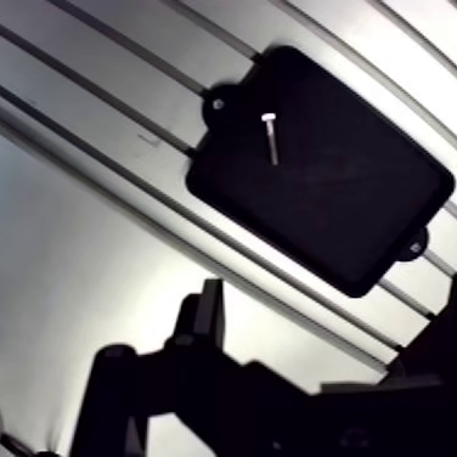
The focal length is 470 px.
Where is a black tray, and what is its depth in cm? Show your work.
Location: (339, 206)
Edges: (209, 94), (408, 243)
Apparent size = sqrt((408 - 209)**2 + (243 - 94)**2) = 249 px
True size ~ 22.1 cm
Distance from the camera = focal length * true size / apparent size = 470 * 22.1 / 249 = 41.7 cm
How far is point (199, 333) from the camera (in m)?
0.129
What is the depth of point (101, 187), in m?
0.414
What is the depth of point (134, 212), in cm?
41.9
